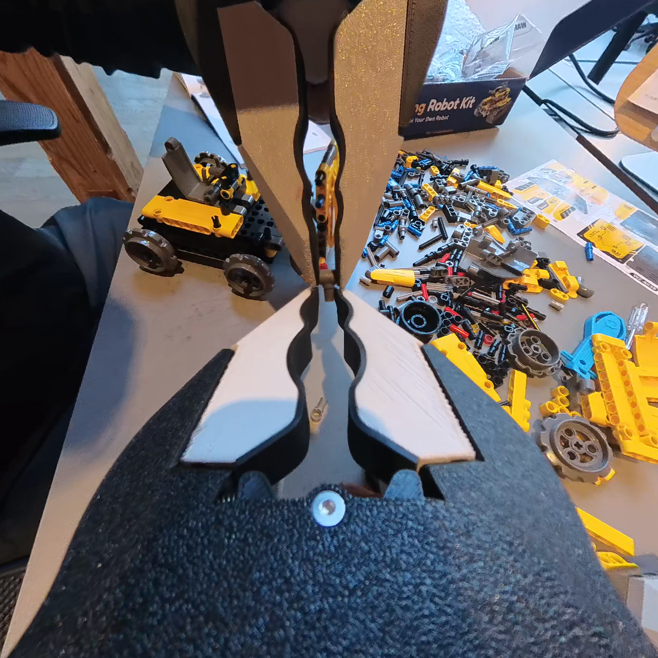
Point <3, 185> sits 124.0 centimeters from the camera.
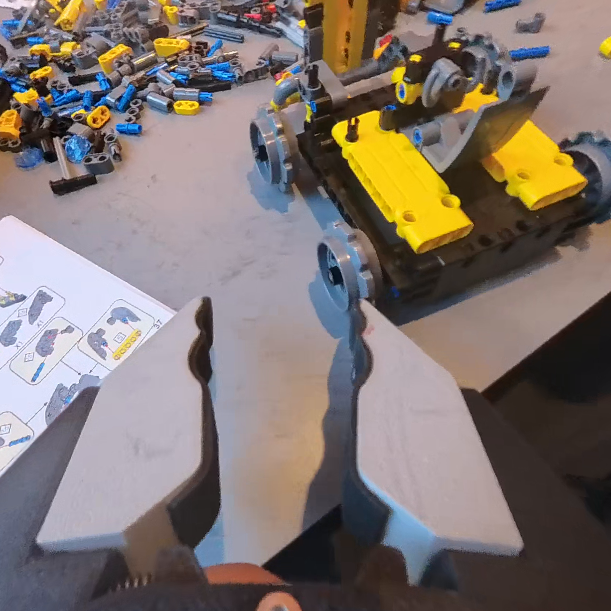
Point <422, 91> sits 16.4 centimeters from the camera.
